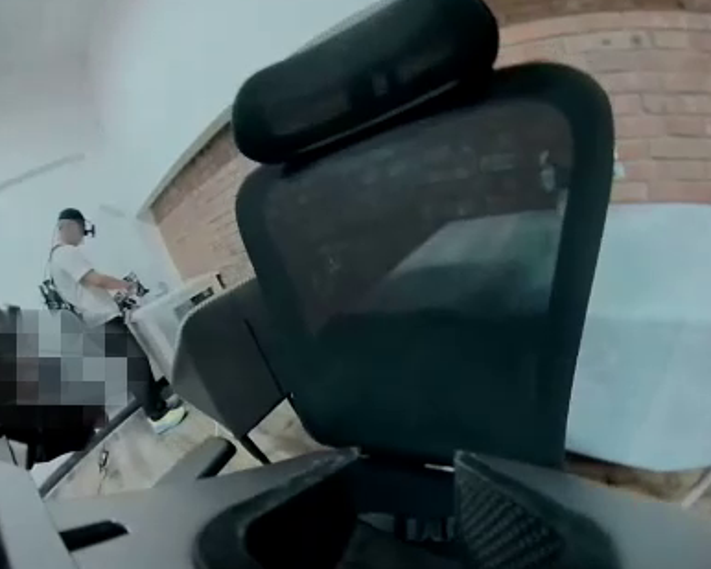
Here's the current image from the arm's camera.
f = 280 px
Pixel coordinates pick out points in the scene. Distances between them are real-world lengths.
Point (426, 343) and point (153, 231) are 254.1cm apart.
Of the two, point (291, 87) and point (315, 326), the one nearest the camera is point (291, 87).
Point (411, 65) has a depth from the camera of 24.8cm.
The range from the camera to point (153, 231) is 209.3cm.
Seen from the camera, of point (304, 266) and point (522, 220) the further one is point (304, 266).
